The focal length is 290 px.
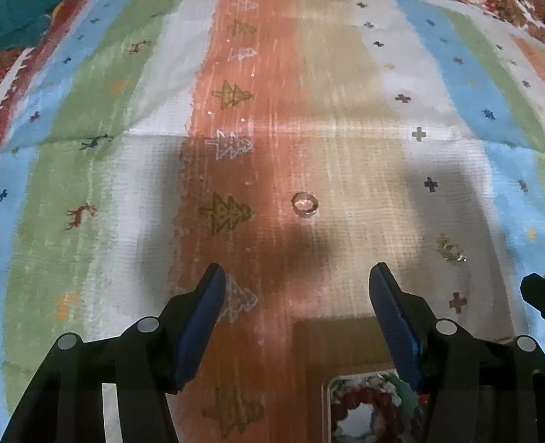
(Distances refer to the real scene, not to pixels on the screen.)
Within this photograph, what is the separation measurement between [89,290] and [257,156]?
0.603 feet

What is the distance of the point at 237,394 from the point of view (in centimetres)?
17.4

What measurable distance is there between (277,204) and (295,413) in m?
0.161

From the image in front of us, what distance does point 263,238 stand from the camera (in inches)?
8.80

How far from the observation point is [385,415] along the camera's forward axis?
0.563 feet

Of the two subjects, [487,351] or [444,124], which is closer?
[487,351]

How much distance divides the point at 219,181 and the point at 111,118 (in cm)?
14.8

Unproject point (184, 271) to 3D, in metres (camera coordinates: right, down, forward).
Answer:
(-0.065, 0.037, 0.208)

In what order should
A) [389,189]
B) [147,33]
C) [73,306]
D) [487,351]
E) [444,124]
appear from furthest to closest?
[147,33] > [444,124] > [389,189] > [73,306] > [487,351]

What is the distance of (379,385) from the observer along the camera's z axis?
0.181 metres

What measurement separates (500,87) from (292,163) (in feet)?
1.258

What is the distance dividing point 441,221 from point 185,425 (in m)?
0.268

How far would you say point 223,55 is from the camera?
0.302 meters

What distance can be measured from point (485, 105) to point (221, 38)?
1.204ft

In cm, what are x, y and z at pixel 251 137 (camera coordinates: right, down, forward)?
(-2.0, -7.7, 26.0)

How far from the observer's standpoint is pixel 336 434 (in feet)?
0.547

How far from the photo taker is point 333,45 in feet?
1.060

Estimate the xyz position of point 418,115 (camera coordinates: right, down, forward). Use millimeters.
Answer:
(160, -115, 280)

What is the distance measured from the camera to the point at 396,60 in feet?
1.050

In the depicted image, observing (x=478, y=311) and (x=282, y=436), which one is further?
(x=478, y=311)

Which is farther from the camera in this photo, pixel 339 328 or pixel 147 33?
pixel 147 33

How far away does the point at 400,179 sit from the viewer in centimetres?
25.2

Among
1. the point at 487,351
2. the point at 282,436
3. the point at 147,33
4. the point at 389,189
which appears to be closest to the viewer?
the point at 487,351
